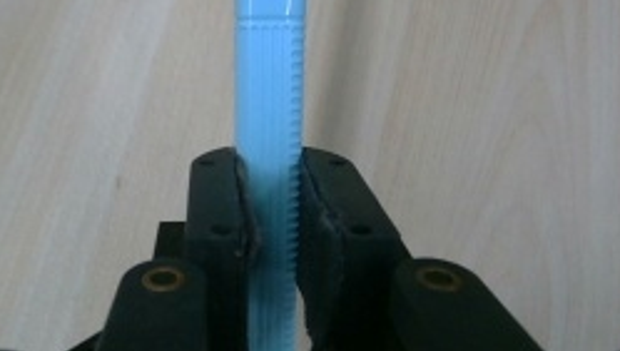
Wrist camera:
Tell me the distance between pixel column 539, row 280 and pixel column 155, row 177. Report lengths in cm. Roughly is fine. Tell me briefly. Just about 13 centimetres.
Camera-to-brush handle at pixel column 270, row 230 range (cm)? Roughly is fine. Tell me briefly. I'd estimate 9 centimetres.
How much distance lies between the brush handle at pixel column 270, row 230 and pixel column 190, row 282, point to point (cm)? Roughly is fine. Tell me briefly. I'd say 3 centimetres.
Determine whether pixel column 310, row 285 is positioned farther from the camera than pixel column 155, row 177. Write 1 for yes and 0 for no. 0
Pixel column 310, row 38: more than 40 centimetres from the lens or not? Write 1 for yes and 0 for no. 0
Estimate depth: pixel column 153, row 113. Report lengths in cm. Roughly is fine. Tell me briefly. Depth: 18 centimetres.
